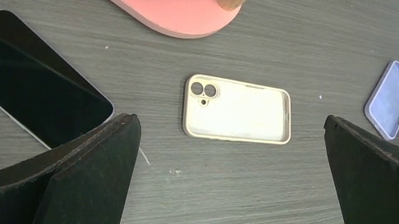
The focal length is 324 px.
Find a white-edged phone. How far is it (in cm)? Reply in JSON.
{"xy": [33, 82], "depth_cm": 30.6}
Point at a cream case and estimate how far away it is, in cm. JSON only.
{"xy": [239, 112], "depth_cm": 41.5}
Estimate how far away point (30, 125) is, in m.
0.297
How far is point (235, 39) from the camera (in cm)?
44.0
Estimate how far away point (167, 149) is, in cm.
35.9
